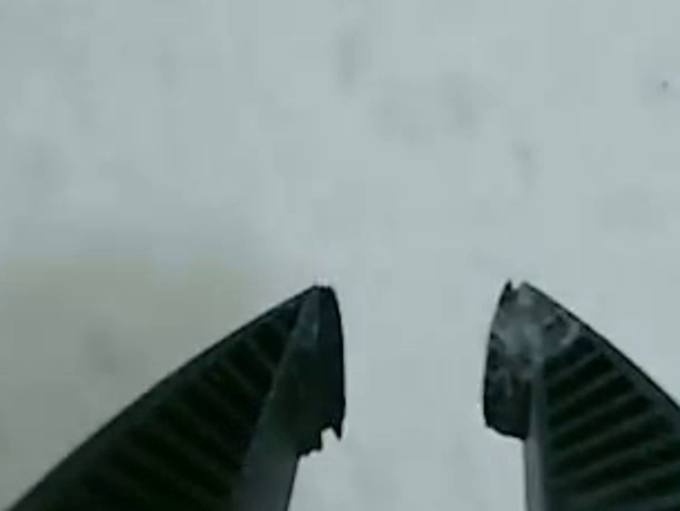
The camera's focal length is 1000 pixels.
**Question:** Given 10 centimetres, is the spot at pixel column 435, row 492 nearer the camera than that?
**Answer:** No.

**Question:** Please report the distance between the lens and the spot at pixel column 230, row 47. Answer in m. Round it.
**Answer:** 0.18 metres.

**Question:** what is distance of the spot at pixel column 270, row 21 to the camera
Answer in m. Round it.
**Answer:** 0.18 metres.

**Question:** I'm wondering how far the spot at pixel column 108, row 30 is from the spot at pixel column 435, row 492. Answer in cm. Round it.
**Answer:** 10 centimetres.

